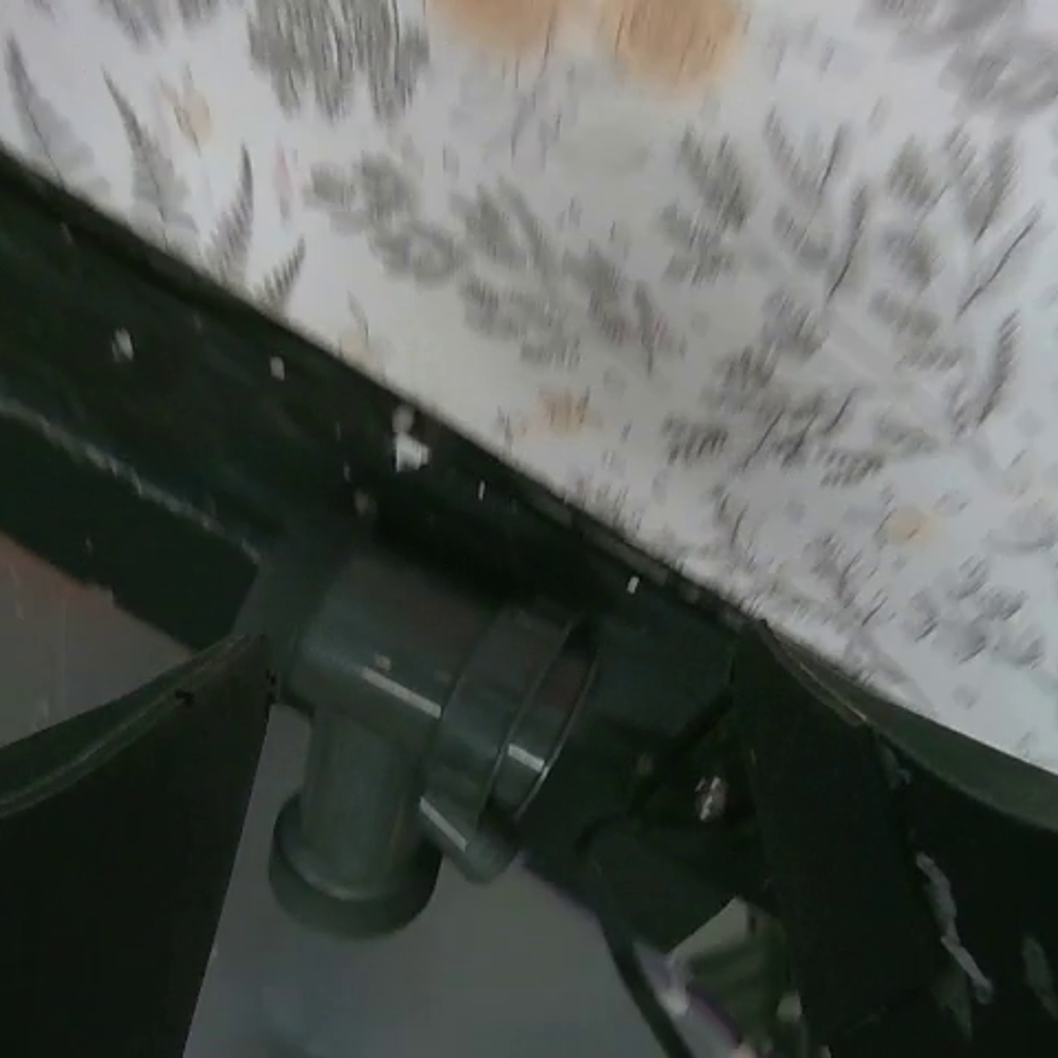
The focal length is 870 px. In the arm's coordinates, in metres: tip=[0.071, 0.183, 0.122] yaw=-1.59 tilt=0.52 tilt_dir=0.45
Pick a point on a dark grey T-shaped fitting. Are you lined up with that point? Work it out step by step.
Dark grey T-shaped fitting: at (437, 693)
Where the gripper would land: (603, 457)
Offset right in the image: about -0.036 m
Offset up in the image: about -0.056 m
Image right, in the arm's axes = (cos(yaw), sin(yaw)) = (cos(-1.59), sin(-1.59)) = (-0.019, -1.000)
Image up, in the arm's axes = (-sin(yaw), cos(yaw)) = (1.000, -0.019)
Move = offset right * image right + offset up * image up = -0.036 * (-0.019, -1.000) + (-0.056) * (1.000, -0.019) = (-0.055, 0.037) m
Target = tip + move = (0.071, 0.183) + (-0.055, 0.037) = (0.016, 0.220) m
Distance to move = sqrt((-0.055)^2 + 0.037^2) = 0.066 m
Lined up (within 0.02 m)? 0.066 >= 0.02, so no
